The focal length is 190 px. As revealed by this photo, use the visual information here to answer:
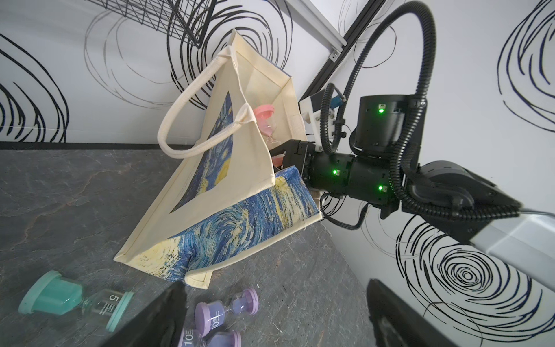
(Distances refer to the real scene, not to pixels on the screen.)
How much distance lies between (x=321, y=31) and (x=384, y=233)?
0.581 meters

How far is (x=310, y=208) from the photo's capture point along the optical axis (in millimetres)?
228

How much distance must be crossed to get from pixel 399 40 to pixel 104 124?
77.0cm

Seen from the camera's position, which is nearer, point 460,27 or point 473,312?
point 460,27

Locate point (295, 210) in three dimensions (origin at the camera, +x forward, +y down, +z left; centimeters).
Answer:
(23.7, 4.0, -2.4)

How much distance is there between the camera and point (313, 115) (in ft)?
1.016

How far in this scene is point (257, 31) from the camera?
1.497 ft

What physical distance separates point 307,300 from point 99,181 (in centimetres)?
50.3

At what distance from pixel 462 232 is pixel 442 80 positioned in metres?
0.476

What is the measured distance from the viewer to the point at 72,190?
1.103 ft

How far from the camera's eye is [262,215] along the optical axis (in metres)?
0.262

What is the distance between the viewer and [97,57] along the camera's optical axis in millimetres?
339

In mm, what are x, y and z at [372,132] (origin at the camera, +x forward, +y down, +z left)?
(216, -45, -108)

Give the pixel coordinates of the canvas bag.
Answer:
[246, 168]

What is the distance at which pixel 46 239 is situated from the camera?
281mm

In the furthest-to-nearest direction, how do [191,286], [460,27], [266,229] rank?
[460,27], [191,286], [266,229]

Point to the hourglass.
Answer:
(264, 118)

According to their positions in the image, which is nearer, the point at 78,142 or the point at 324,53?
the point at 78,142

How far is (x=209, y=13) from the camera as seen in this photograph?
380 mm
